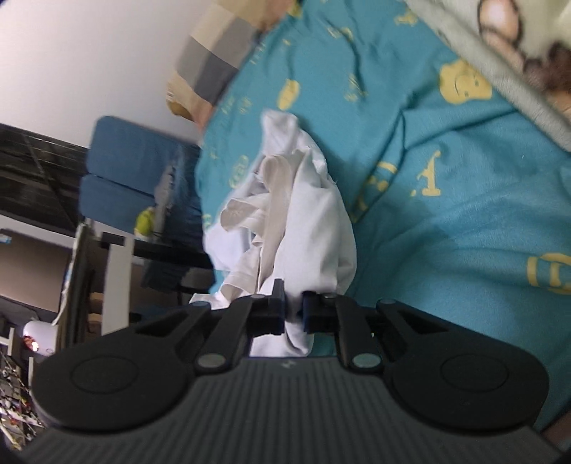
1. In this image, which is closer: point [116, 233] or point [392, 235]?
Point [392, 235] is closer to the camera.
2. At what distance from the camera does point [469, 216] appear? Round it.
The camera is 0.19 meters from point [469, 216].
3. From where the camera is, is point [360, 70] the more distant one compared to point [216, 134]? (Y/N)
N
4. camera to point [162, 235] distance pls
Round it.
Maybe 1.14 meters.
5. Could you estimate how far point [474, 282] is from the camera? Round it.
0.17 meters, roughly.
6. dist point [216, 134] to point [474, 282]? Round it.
roughly 0.81 meters
